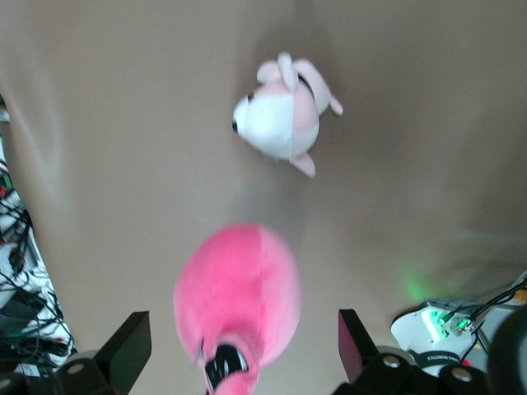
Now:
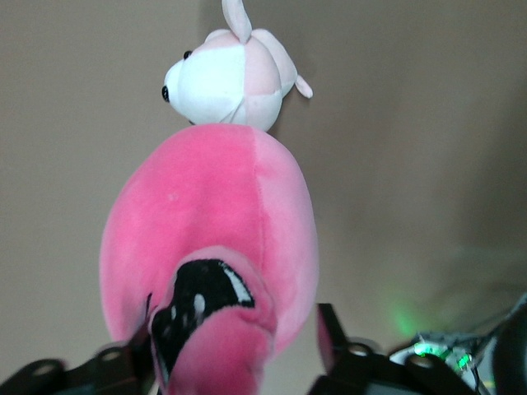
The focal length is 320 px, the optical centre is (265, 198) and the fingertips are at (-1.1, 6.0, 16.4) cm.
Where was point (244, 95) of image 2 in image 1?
[292, 133]
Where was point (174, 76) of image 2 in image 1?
[242, 115]
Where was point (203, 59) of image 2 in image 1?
[263, 105]
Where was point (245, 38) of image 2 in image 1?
[294, 89]
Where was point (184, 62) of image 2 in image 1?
[249, 106]
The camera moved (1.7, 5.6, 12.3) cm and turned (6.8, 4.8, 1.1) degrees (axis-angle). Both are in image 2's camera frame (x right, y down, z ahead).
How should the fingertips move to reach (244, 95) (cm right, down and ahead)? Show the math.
Same point in image 1: (292, 133)
Lens distortion: small
With the camera's turn undone = (292, 133) rotated by (-6.8, -4.8, -1.1) degrees = (264, 172)
Parallax in y = 172 - 95 = 77 px
Pixels from centre = 172 - 198 = -26 px
Depth = (focal length * move down - pixels from centre * move ahead) / parallax = (320 * 5.6 - (-26) * 12.3) / 77 = (1792 - (-319.8)) / 77 = 2111.8 / 77 = 27.4 cm
Right of the camera = (x - centre x) * depth / focal length = (244 - 265) * 27.4 / 320 = -1.8 cm
Down from the camera = (y - centre y) * depth / focal length = (95 - 198) * 27.4 / 320 = -8.8 cm
From the fingertips = (right, down, depth) - fingertips = (-1.8, -8.8, 27.4) - (-1.1, 6.0, 16.4) = (-0.7, -14.8, 11.0) cm
If I closed now, would that point be between the fingertips? no
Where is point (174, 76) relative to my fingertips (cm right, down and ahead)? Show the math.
Same point in image 1: (242, 115)
Lens distortion: small
With the camera's turn undone = (242, 115) rotated by (-6.8, -4.8, -1.1) degrees = (214, 155)
Parallax in y = 155 - 76 = 79 px
Pixels from centre = 155 - 198 = -43 px
Depth = (focal length * move down - pixels from centre * move ahead) / parallax = (320 * 5.6 - (-43) * 12.3) / 79 = (1792 - (-528.9)) / 79 = 2320.9 / 79 = 29.4 cm
Right of the camera ~ -8.4 cm
Down from the camera ~ -11.4 cm
From the fingertips = (right, down, depth) - fingertips = (-8.4, -11.4, 29.4) - (-1.1, 6.0, 16.4) = (-7.3, -17.4, 13.0) cm
If I closed now, would that point be between the fingertips? no
